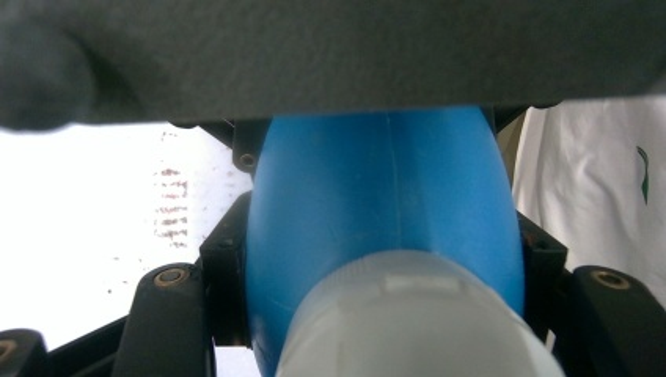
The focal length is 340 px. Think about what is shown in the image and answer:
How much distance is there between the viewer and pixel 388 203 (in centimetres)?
6.8

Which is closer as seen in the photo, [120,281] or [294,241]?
[294,241]

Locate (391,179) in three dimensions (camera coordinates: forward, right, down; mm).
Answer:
(69, 12, -2)

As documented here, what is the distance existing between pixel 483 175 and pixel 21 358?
89 millimetres

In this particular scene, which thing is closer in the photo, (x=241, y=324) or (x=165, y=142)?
(x=241, y=324)

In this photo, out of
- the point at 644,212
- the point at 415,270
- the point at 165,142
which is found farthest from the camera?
the point at 644,212

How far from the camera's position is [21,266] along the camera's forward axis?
308mm

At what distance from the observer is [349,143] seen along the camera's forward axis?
0.237 ft

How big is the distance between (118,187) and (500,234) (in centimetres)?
32.6

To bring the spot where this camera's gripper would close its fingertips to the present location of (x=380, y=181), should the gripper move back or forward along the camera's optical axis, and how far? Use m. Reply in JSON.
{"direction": "back", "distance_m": 0.044}

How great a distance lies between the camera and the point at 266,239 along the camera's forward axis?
2.87 inches

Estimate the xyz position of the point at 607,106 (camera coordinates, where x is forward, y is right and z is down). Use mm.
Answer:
(330, 267, -81)

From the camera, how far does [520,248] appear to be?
76mm

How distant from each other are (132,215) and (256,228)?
0.935 feet

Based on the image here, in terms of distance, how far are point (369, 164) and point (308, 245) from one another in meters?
0.021

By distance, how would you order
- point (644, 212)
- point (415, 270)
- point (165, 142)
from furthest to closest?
point (644, 212) → point (165, 142) → point (415, 270)

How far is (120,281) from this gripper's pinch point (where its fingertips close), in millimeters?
298

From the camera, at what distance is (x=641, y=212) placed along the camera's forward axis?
324 millimetres

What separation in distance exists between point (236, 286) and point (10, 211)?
0.350 metres

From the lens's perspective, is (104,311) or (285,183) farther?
(104,311)

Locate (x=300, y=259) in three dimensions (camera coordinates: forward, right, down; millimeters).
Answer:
(68, -6, 14)

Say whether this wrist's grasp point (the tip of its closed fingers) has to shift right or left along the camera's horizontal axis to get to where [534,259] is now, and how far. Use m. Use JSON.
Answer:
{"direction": "right", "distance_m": 0.035}

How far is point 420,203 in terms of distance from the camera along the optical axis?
68 mm

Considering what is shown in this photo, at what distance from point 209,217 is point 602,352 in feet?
0.983

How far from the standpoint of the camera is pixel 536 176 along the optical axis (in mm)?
393

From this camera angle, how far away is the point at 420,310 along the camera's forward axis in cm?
4.9

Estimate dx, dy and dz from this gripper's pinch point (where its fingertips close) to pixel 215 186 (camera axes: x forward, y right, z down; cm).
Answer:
(19.5, -11.5, -1.0)
